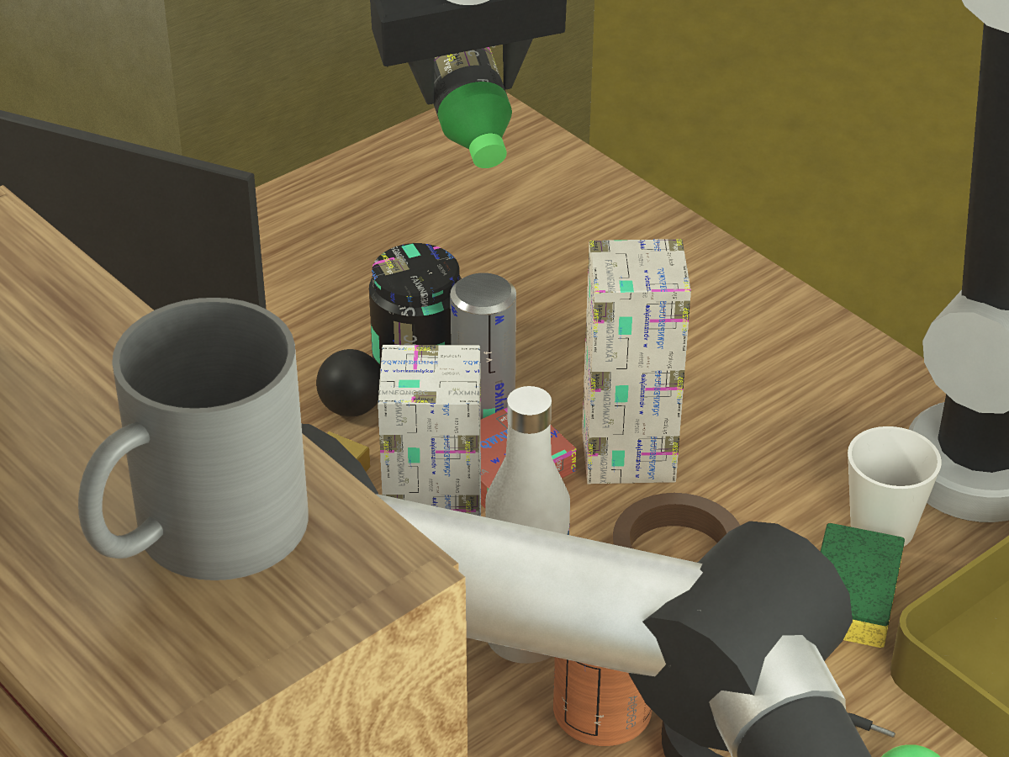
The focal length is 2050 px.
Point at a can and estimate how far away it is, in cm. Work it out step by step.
Pixel: (489, 329)
Edge pixels: (483, 272), (483, 418)
Span in the image = 418 − 272 = 146 px
Physical span ≈ 12.4 cm
Depth = focal length × physical span ÷ span in the image = 2050 × 12.4 ÷ 146 = 174.1 cm
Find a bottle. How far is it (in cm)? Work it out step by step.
Pixel: (472, 104)
Edge pixels: (455, 55), (492, 166)
Span in the image = √((492 − 455)² + (166 − 55)²) = 117 px
Physical span ≈ 10.5 cm
Depth = focal length × physical span ÷ span in the image = 2050 × 10.5 ÷ 117 = 184.0 cm
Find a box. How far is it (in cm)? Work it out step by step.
Pixel: (635, 360)
Edge pixels: (584, 359), (684, 363)
Span in the image = √((684 − 584)² + (363 − 359)²) = 100 px
Physical span ≈ 7.8 cm
Depth = focal length × physical span ÷ span in the image = 2050 × 7.8 ÷ 100 = 159.9 cm
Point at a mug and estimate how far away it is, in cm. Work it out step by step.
Pixel: (204, 460)
Edge pixels: (176, 573), (244, 301)
Span in the image = √((244 − 176)² + (573 − 301)²) = 280 px
Physical span ≈ 12.4 cm
Depth = focal length × physical span ÷ span in the image = 2050 × 12.4 ÷ 280 = 90.8 cm
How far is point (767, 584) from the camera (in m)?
1.184
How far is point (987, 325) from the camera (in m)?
1.521
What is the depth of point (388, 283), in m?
1.684
